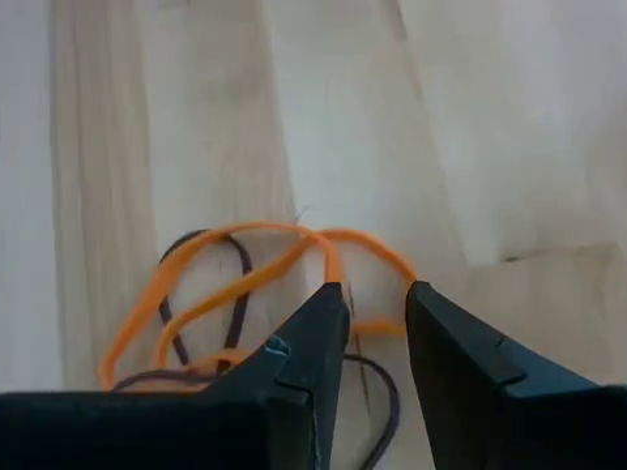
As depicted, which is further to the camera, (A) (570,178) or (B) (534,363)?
(A) (570,178)

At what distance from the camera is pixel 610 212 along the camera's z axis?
12.0cm

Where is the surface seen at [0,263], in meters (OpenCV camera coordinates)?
(-0.096, 0.009, 0.137)

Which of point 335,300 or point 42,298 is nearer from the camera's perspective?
point 335,300

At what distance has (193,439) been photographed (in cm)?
3.5

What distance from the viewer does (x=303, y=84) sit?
0.142 metres

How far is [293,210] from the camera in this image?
13.0cm

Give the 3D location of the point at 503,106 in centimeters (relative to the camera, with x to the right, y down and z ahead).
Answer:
(6.1, -4.1, 13.2)

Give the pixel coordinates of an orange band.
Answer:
(268, 273)

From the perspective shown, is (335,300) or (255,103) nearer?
(335,300)

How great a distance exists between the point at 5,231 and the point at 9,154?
0.027 m

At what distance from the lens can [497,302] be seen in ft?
0.387

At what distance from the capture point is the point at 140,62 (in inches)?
5.98

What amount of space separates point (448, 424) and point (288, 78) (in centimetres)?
11.5

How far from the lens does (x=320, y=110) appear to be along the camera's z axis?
5.48 inches

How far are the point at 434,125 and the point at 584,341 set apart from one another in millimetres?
77

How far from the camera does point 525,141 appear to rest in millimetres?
128

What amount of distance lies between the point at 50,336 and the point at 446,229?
4.72 inches
